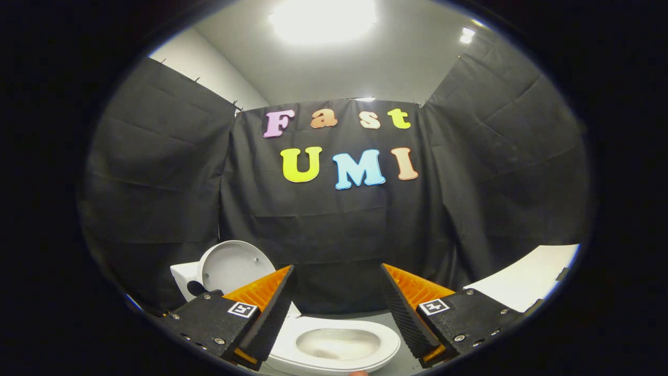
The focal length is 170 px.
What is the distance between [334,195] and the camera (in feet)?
4.095

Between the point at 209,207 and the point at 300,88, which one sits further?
the point at 300,88

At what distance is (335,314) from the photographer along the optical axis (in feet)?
3.086

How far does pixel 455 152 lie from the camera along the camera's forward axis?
101.5 cm

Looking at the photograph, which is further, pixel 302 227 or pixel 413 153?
pixel 413 153

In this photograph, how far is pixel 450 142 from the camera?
3.515 feet

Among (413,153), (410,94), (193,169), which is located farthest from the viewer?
(410,94)

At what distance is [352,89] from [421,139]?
1.618m

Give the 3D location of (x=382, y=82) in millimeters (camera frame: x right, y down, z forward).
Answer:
(697, -1823, 2079)

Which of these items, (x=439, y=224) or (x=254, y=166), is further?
(x=254, y=166)

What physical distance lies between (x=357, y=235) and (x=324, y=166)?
0.636 meters

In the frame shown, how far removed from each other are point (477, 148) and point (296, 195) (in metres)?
1.305

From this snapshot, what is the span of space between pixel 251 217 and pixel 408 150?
4.664 ft

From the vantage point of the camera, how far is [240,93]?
1813 mm

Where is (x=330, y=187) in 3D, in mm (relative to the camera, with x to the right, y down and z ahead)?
(-27, -3, 1267)

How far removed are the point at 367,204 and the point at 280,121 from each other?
46.59 inches

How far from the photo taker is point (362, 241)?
3.728 feet

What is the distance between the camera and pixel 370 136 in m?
1.458

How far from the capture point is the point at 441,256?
1.007 m

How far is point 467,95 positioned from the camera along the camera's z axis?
0.779 metres

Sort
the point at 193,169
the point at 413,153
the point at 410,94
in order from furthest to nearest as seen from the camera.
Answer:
the point at 410,94, the point at 413,153, the point at 193,169

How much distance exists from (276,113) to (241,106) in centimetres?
82.2

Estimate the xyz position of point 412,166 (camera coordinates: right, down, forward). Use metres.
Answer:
(0.651, -0.211, 1.338)
